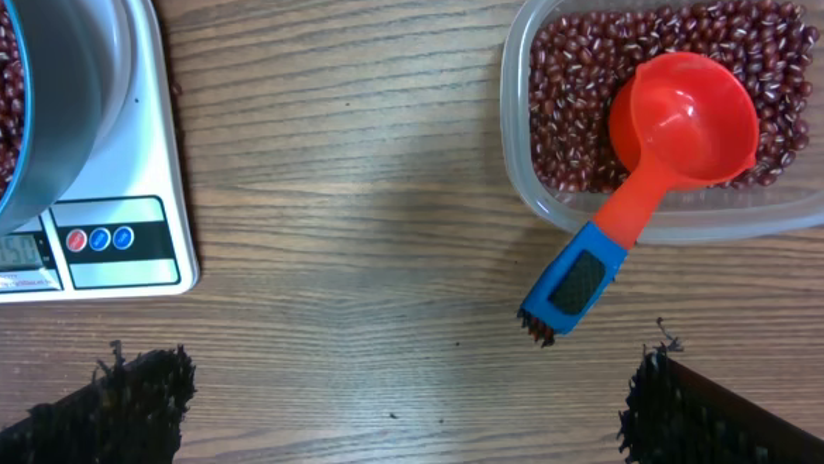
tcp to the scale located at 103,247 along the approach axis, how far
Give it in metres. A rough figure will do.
0.16 metres
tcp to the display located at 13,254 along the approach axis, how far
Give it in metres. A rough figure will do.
0.16 metres
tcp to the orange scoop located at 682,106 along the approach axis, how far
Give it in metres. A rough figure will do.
0.15 metres
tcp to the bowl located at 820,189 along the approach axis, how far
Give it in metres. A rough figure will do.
0.12 metres
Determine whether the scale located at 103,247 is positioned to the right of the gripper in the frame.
no
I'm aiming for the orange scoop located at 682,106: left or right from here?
right
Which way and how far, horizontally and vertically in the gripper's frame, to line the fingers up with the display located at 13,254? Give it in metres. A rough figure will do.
0.24 metres left, then 0.06 metres down
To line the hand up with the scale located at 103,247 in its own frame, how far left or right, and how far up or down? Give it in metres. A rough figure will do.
0.18 metres left, then 0.06 metres down
